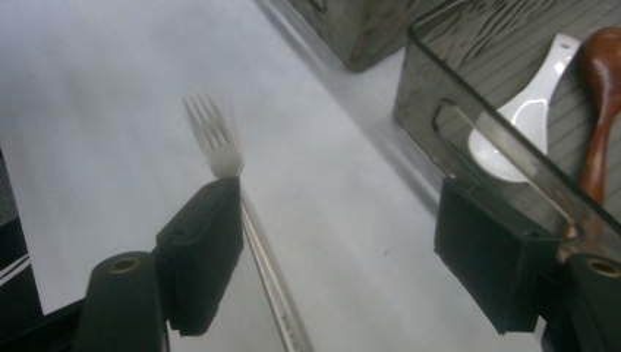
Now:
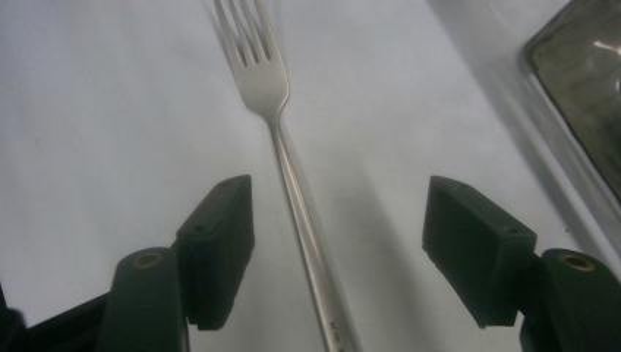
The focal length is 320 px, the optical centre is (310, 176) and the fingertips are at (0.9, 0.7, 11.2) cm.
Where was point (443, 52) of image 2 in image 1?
[341, 122]
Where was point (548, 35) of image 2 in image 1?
[405, 103]
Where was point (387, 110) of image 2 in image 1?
[310, 165]
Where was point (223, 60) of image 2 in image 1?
[198, 150]
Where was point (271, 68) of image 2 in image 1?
[230, 148]
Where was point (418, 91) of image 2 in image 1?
[329, 149]
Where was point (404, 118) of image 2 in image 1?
[322, 168]
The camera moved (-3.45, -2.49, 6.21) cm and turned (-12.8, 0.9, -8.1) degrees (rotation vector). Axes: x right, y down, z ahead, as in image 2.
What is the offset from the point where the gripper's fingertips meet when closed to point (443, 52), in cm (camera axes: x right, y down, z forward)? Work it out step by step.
Match in image 1: (341, 122)
Lens distortion: small
With the camera's turn undone = (341, 122) rotated by (12.8, -0.9, 8.1) degrees = (351, 50)
Shift in x = 351 − 443 = -92 px
Pixels from centre = 351 − 310 = 41 px
Depth = (focal length × move right − pixels from centre × move ahead) ÷ shift = (320 × (-3.45) − 41 × 6.21) ÷ (-92) = (-1104 − 254.61) ÷ (-92) = -1358.61 ÷ (-92) = 14.8 cm
Right of the camera = (x − centre x) × depth ÷ focal length = (443 − 310) × 14.8 ÷ 320 = 6.2 cm
Down from the camera = (y − centre y) × depth ÷ focal length = (52 − 176) × 14.8 ÷ 320 = -5.7 cm
From the fingertips = (right, down, depth) − fingertips = (6.2, -5.7, 14.8) − (0.9, 0.7, 11.2) = (5.3, -6.4, 3.6) cm
Between the fingers? no
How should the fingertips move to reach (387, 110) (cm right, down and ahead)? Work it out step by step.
Match in image 1: (310, 165)
Lens distortion: small
With the camera's turn undone = (310, 165) rotated by (12.8, -0.9, 8.1) degrees = (312, 92)
Shift in x = 312 − 387 = -75 px
Pixels from centre = 312 − 310 = 2 px
Depth = (focal length × move right − pixels from centre × move ahead) ÷ shift = (320 × (-3.45) − 2 × 6.21) ÷ (-75) = (-1104 − 12.42) ÷ (-75) = -1116.42 ÷ (-75) = 14.9 cm
Right of the camera = (x − centre x) × depth ÷ focal length = (387 − 310) × 14.9 ÷ 320 = 3.6 cm
Down from the camera = (y − centre y) × depth ÷ focal length = (110 − 176) × 14.9 ÷ 320 = -3.1 cm
From the fingertips = (right, down, depth) − fingertips = (3.6, -3.1, 14.9) − (0.9, 0.7, 11.2) = (2.7, -3.8, 3.7) cm
Between the fingers? no
